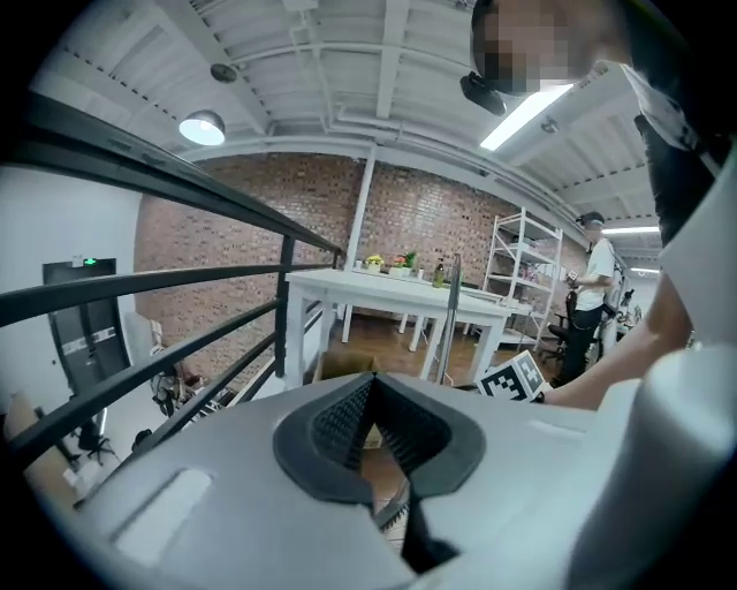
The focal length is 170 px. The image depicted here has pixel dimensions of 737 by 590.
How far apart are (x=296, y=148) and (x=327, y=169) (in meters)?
0.651

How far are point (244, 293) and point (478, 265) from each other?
11.978 feet

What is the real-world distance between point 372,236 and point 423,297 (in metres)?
1.958

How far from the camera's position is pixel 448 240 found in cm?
235.1

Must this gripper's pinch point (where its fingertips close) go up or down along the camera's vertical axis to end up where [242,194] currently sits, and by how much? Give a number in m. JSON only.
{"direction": "up", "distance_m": 0.311}

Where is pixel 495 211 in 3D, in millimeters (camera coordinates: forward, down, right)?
(2294, -1287, 1995)

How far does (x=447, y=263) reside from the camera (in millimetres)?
2404

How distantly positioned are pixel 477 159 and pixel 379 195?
1.455m

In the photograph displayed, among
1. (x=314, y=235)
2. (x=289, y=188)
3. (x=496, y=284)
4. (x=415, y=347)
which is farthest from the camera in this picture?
(x=496, y=284)

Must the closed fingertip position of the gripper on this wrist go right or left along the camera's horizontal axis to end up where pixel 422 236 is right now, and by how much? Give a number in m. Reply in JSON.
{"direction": "right", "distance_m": 0.710}

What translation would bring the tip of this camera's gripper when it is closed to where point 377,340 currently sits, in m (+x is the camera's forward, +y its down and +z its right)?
(1.754, 0.480, 0.061)

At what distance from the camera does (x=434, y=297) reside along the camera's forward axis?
53.4 centimetres

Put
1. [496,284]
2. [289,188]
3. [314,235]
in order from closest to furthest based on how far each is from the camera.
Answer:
[314,235], [289,188], [496,284]

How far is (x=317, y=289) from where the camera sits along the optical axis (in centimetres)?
53.8

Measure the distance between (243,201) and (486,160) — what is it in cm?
286.0

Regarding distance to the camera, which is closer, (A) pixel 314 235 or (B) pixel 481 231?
(A) pixel 314 235

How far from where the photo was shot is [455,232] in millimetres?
2335

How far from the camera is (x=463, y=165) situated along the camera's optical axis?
7.054ft

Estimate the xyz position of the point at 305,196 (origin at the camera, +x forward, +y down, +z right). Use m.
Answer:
(2.181, -1.336, -0.909)

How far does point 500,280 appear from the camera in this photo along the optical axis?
95.63 inches

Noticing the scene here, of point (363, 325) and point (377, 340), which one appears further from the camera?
point (363, 325)

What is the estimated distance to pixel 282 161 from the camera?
2.075 meters

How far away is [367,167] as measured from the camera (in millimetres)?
2009

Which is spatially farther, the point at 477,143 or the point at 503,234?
the point at 503,234

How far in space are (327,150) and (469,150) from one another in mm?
1916

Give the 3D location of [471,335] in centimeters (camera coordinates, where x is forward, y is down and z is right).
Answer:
(248.3, 69.5, 158.5)

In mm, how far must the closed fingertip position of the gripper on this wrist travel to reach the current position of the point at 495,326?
634
